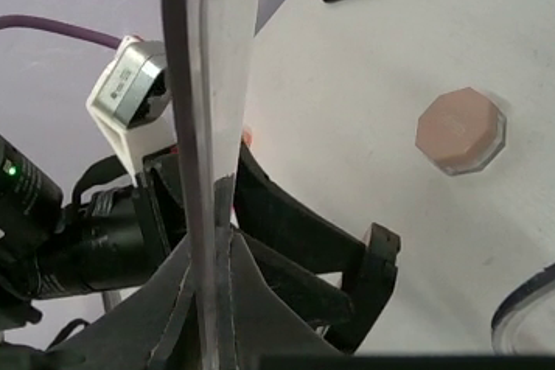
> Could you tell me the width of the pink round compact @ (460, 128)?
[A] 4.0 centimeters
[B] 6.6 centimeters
B
